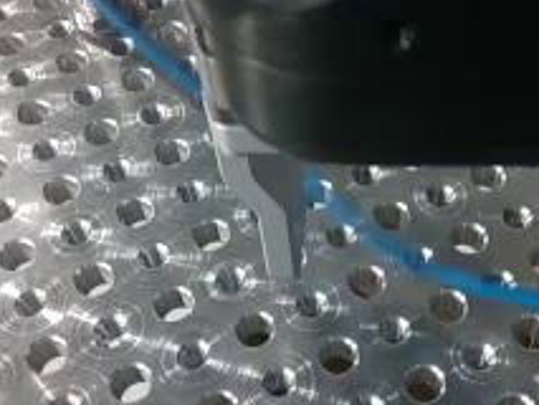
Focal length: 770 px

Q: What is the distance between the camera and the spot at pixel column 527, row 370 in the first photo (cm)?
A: About 16.4 cm.
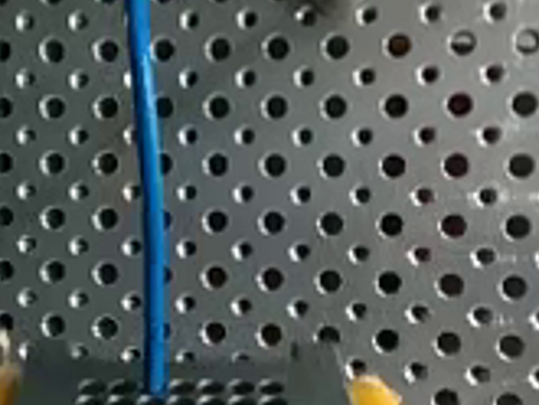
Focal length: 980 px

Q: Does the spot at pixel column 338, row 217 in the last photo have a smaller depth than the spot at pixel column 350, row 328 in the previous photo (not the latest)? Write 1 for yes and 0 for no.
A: 0
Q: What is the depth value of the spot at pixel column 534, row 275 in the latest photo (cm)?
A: About 33.6 cm.
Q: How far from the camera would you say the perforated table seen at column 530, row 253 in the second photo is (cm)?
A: About 33.6 cm.
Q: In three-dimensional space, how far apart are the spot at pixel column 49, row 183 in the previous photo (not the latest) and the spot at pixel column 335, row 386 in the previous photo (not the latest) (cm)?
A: About 9.2 cm.
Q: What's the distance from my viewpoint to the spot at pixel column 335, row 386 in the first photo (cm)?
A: About 16.7 cm.
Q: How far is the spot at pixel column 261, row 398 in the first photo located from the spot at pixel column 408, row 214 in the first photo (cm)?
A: About 5.9 cm.
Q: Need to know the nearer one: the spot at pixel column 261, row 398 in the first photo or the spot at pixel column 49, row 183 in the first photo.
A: The spot at pixel column 261, row 398 in the first photo.
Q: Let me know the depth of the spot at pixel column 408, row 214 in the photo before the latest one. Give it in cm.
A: About 19.1 cm.
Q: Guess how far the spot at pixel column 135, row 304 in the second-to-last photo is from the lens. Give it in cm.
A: About 18.3 cm.
